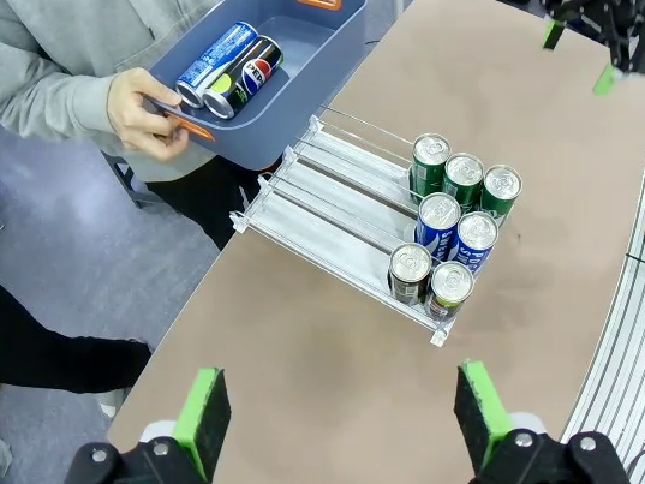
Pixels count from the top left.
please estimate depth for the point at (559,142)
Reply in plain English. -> The range from the camera to the point at (559,142) is 69.0 centimeters.
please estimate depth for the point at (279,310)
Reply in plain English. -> The range from the camera to the point at (279,310) is 64.5 centimeters.
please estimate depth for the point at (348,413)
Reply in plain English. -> The range from the camera to the point at (348,413) is 57.2 centimeters.
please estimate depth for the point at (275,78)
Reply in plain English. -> The range from the camera to the point at (275,78) is 55.6 centimeters.
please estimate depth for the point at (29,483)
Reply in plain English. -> The range from the camera to the point at (29,483) is 136.7 centimeters.
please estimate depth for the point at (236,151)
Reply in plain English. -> The range from the camera to the point at (236,151) is 49.0 centimeters.
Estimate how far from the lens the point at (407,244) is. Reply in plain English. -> The point at (407,244) has a depth from the camera of 52.5 centimeters.
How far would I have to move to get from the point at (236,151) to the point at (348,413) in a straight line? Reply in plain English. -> The estimated distance from the point at (348,413) to the point at (236,151) is 37.9 centimeters.
